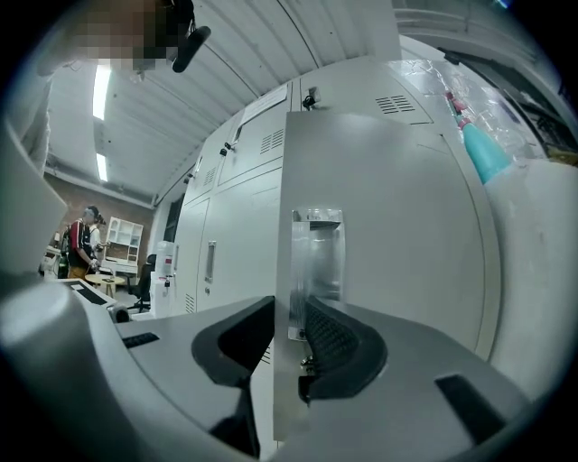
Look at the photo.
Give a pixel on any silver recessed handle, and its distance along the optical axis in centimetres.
(316, 257), 11.5cm

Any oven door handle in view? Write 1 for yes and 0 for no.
0

